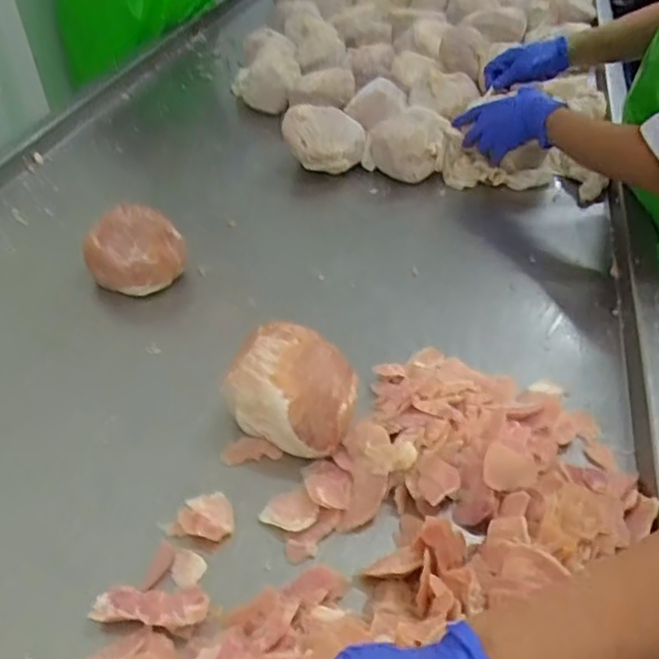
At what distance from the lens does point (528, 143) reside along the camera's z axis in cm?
99.7

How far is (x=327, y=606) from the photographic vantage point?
1.787 ft

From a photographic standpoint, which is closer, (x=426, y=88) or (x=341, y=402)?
(x=341, y=402)

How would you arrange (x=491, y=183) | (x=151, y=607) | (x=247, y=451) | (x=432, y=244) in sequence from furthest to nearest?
(x=491, y=183)
(x=432, y=244)
(x=247, y=451)
(x=151, y=607)

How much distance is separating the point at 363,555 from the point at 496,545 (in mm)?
123

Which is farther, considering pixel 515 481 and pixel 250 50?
pixel 250 50

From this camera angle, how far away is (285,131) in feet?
3.806

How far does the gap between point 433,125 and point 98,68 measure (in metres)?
1.058

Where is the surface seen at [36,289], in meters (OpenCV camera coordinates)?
(-0.409, -0.056, 0.902)

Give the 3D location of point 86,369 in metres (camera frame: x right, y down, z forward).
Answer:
(-0.298, 0.050, 0.794)

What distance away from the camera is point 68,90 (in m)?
1.849

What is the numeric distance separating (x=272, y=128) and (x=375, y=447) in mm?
905

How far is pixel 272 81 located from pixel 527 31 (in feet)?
2.689

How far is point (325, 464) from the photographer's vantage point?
2.153 ft

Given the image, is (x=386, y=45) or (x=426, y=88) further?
(x=386, y=45)

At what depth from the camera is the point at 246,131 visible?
4.429 feet

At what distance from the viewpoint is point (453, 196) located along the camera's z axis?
1.063 meters

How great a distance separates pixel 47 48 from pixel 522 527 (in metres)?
1.847

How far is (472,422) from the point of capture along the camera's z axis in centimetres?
63.3

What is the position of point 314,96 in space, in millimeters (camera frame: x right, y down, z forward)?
(-31, -472, 1311)

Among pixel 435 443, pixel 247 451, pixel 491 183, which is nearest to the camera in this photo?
pixel 435 443

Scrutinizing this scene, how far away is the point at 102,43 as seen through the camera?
1.677m

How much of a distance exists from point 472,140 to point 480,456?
0.654 m
